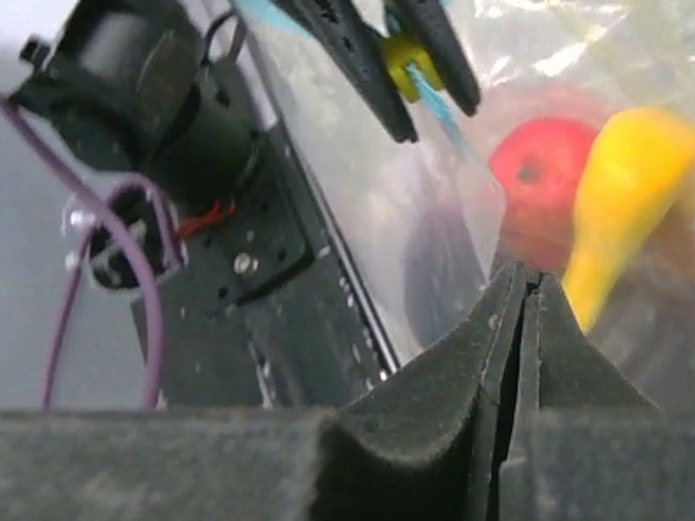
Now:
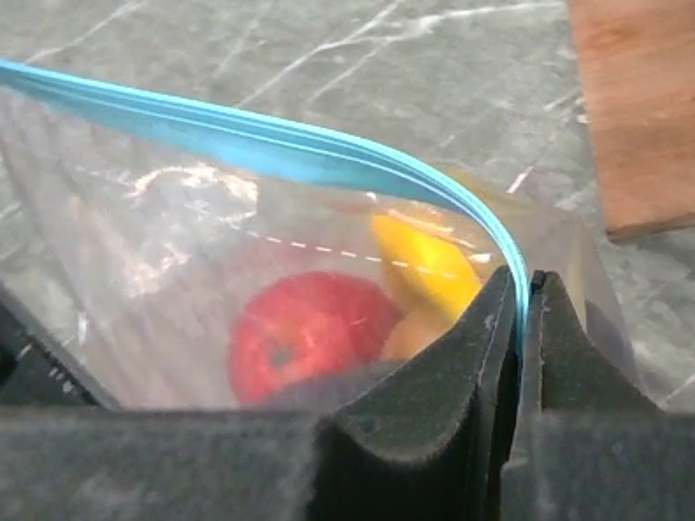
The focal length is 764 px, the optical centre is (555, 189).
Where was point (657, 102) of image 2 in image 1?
out of view
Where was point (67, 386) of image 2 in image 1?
[349, 295]
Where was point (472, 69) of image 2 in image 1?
out of view
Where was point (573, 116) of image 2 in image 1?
out of view
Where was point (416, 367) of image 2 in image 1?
on the gripper
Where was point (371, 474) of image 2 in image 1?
on the gripper
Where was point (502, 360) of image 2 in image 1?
on the gripper
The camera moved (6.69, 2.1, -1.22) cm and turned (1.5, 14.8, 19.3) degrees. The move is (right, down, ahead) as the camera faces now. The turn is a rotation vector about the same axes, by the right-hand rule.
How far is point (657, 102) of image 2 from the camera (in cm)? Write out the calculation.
In image 1: out of view, so can't triangulate
Depth by eye ≈ 37.8 cm
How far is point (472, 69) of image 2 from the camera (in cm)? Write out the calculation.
In image 1: out of view, so can't triangulate
Depth by eye ≈ 42.7 cm
